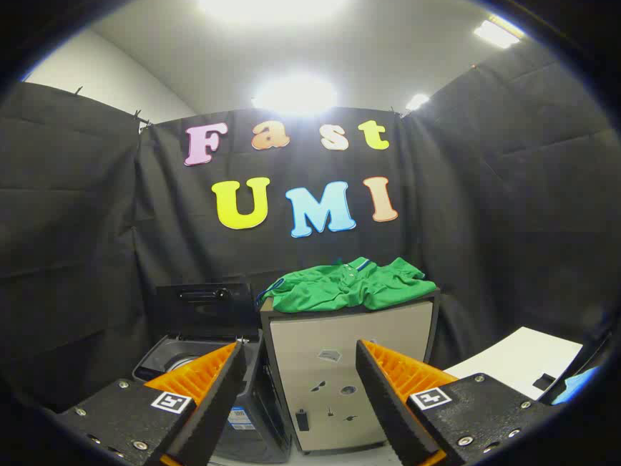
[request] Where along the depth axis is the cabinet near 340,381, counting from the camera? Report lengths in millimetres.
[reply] Approximately 466 millimetres.
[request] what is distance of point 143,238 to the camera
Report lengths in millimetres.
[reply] Roughly 1036 millimetres.
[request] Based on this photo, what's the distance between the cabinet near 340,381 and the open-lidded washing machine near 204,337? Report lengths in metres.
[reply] About 0.505 metres apart.
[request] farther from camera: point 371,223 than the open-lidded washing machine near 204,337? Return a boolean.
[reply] true
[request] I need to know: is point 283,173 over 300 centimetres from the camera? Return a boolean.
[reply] false
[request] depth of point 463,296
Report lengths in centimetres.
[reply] I'd say 96.7 centimetres.
